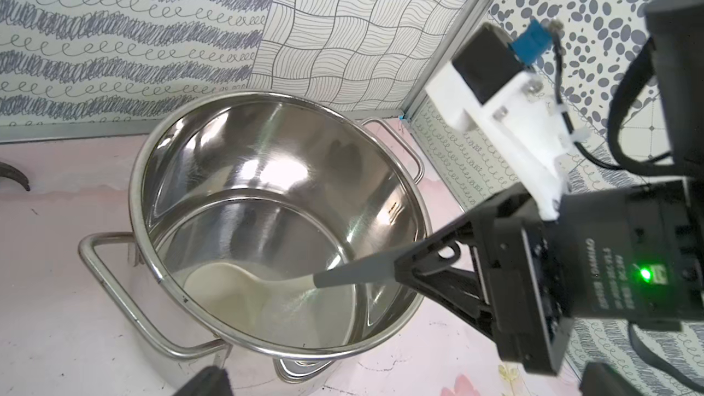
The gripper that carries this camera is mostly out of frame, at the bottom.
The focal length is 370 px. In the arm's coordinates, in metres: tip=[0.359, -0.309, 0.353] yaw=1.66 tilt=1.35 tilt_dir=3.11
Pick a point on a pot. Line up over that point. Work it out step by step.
Pot: at (264, 186)
Where the gripper would land: below the image
Error right in the image ≈ -0.060 m
Error up in the image ≈ 0.322 m
Image right, in the arm's axes = (cos(yaw), sin(yaw)) = (cos(1.66), sin(1.66)) = (-0.089, 0.996)
Image up, in the arm's axes = (-sin(yaw), cos(yaw)) = (-0.996, -0.089)
Move = error right × image right + error up × image up = -0.060 × (-0.089, 0.996) + 0.322 × (-0.996, -0.089) = (-0.315, -0.088) m
Target = tip + move = (0.359, -0.309) + (-0.315, -0.088) = (0.044, -0.397) m
Distance to move = √((-0.315)² + (-0.088)²) = 0.327 m
Lined up to begin with (within 0.02 m)? 0.327 ≥ 0.02, so no
